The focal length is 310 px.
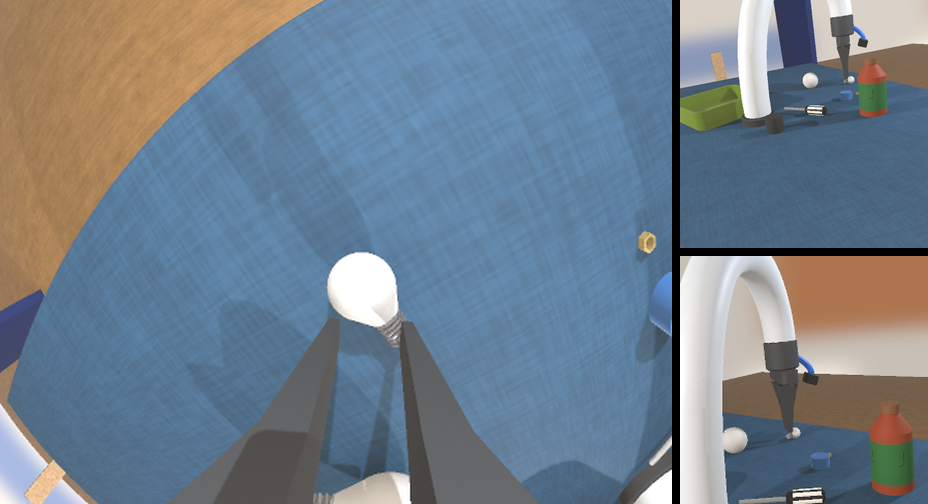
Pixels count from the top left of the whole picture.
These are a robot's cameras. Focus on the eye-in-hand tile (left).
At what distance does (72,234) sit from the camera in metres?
0.899

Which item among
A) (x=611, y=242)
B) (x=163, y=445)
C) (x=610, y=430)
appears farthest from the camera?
(x=163, y=445)

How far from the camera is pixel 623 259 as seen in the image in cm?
10.9

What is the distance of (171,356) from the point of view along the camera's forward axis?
15.7cm

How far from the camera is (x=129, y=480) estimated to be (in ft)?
0.743

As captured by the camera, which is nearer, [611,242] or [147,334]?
[611,242]

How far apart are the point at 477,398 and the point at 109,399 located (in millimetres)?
259

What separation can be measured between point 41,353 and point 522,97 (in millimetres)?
391

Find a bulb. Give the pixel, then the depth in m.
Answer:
[366, 293], 0.104 m

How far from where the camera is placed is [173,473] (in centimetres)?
19.9

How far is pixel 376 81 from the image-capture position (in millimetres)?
108

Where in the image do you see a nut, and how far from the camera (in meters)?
(650, 242), 0.102 meters

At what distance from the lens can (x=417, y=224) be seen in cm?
12.1

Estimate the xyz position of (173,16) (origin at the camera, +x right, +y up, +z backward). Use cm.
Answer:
(-49.8, 70.0, -66.3)

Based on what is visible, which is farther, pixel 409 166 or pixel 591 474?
pixel 591 474

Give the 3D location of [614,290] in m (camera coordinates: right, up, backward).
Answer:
(0.141, -0.018, -0.114)

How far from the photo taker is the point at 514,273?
0.120 meters

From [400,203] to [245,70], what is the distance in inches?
3.37

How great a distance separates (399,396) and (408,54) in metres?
0.155
